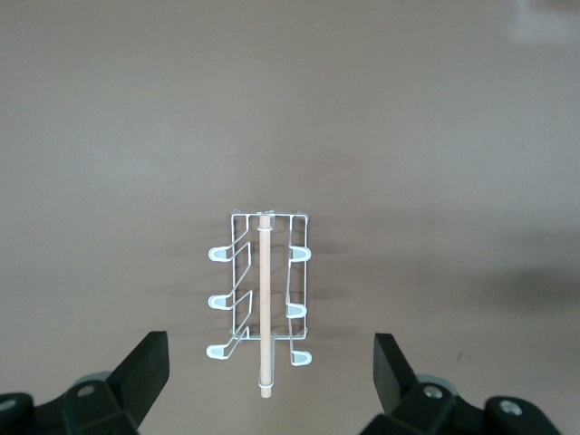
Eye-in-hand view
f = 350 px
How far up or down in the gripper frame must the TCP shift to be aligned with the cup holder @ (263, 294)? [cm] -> The gripper's vertical error to the cup holder @ (263, 294), expressed in its own frame, is 6.0 cm down.
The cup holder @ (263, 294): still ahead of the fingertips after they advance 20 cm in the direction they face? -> yes
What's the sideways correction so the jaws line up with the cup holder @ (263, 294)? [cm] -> Compared with the fingertips, the cup holder @ (263, 294) sits off to the side by 2.9 cm left.
